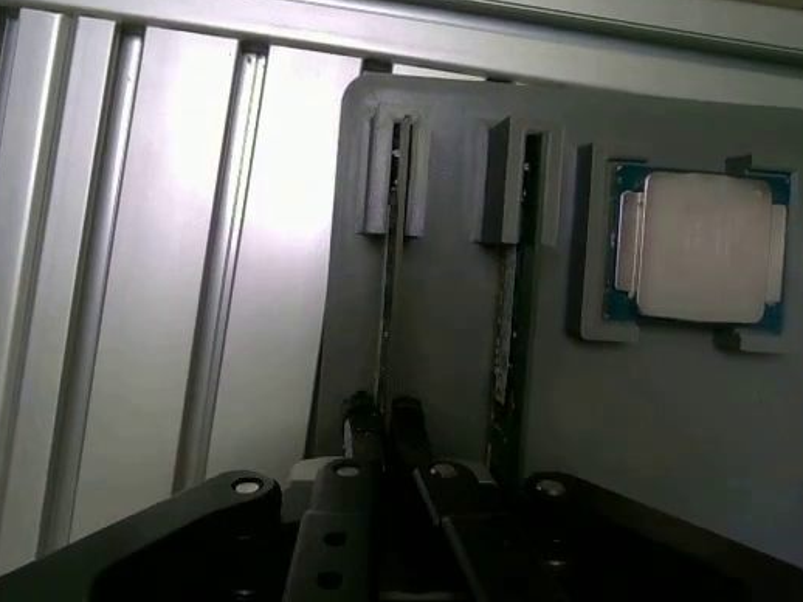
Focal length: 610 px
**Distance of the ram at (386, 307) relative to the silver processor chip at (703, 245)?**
91 mm

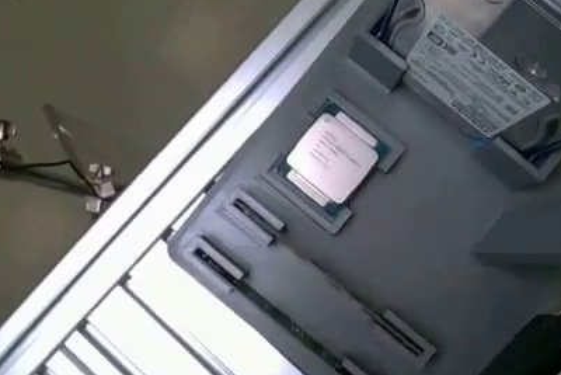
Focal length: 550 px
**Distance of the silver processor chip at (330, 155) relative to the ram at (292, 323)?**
100 mm

